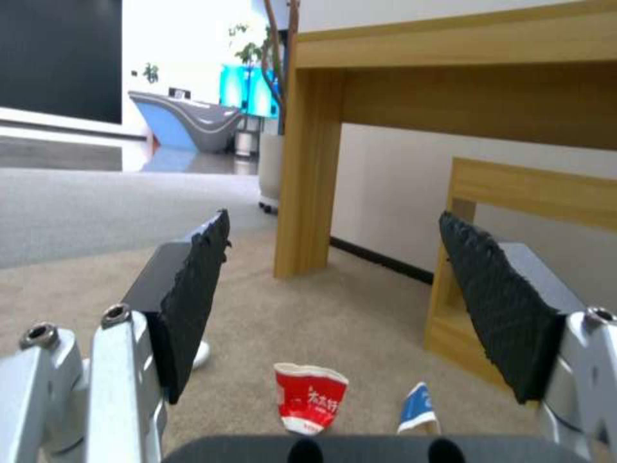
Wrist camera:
[request] Is the gap between the camera and the spot at (360,398) smaller than 100cm? Write 1 for yes and 0 for no.
[reply] 1
[request] Could you estimate how far the spot at (40,294) is from the camera (centimeters)? Reply in plain English.
[reply] Depth: 98.0cm.
[request] The spot at (468,20) — depth (centimeters)? Reply in plain English.
[reply] The spot at (468,20) sits about 88.3cm away.
[request] How far off is the spot at (280,247) from whoever took this picture (centimeters)? Reply in plain English.
[reply] Looks like 136.8cm.
[request] The spot at (554,141) or the spot at (125,228): which one is farther away from the camera? Reply in plain English.
[reply] The spot at (125,228) is deeper.
[request] Estimate the distance between the camera and the spot at (272,174). Use centimeters. Reply in plain English.
[reply] Depth: 247.0cm.
